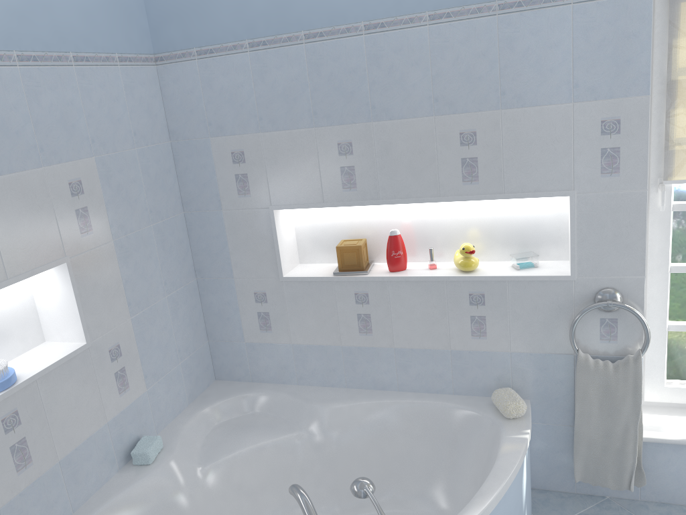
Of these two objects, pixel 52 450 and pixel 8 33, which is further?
pixel 52 450

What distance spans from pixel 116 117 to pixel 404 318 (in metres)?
1.47

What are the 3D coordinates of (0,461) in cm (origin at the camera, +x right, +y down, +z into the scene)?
(-108, 64, 188)

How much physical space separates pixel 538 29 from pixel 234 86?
1247 millimetres

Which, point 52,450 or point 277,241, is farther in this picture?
point 277,241

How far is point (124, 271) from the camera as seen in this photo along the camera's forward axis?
2426 millimetres

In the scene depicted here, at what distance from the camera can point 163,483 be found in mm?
2348

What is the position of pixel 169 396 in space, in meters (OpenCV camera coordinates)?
(-0.79, 0.63, 2.70)

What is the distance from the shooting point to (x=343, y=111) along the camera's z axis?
95.8 inches

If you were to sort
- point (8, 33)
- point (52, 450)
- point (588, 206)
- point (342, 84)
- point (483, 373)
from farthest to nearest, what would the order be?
1. point (483, 373)
2. point (342, 84)
3. point (588, 206)
4. point (52, 450)
5. point (8, 33)

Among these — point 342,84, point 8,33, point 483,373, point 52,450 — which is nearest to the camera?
point 8,33

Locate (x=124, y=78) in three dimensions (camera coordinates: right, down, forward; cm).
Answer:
(-90, -74, 245)

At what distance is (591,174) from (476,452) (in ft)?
3.97

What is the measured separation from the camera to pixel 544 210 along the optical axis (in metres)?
2.48

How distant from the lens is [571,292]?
2.35 meters

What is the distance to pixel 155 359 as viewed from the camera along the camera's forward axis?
8.56 ft

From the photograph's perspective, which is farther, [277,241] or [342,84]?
[277,241]

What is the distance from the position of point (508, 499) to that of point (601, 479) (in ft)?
1.98

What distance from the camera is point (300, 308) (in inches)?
109

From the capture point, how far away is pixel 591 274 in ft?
7.57

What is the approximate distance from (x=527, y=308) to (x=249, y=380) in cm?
141

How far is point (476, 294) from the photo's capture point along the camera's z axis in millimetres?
2480

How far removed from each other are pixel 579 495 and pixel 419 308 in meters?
1.07
